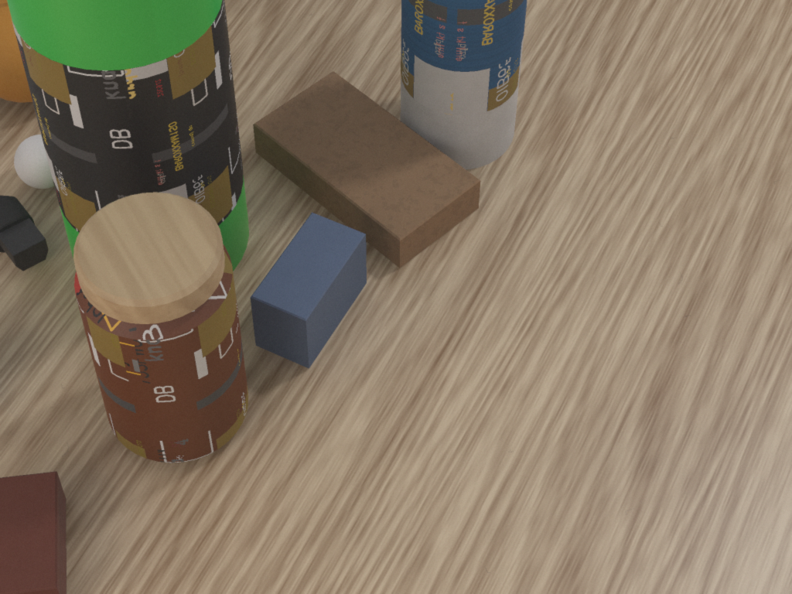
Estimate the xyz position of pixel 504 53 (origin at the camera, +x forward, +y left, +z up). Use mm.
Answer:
(735, -52, 116)

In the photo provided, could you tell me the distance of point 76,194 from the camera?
0.68 m

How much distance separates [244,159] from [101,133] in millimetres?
158

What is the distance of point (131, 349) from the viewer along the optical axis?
609mm

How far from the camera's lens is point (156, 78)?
62.2 centimetres

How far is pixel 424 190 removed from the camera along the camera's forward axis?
75.2cm

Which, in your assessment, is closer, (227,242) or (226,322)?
(226,322)

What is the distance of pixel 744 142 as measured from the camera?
80.3 centimetres

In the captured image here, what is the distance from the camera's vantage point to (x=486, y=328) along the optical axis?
729 mm

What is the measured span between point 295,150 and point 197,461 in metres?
0.17

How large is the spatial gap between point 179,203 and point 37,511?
0.14m

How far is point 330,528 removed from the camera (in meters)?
0.66

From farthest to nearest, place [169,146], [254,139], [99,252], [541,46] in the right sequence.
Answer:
1. [541,46]
2. [254,139]
3. [169,146]
4. [99,252]

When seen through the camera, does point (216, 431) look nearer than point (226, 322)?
No

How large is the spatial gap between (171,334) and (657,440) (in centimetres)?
22.9

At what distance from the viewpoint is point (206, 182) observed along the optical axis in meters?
0.69

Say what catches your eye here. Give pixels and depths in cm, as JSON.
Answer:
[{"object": "jar", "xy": [162, 326], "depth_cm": 60.2}, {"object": "box", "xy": [366, 168], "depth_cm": 76.0}]

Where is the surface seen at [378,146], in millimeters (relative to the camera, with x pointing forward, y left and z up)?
(769, 9, 75)
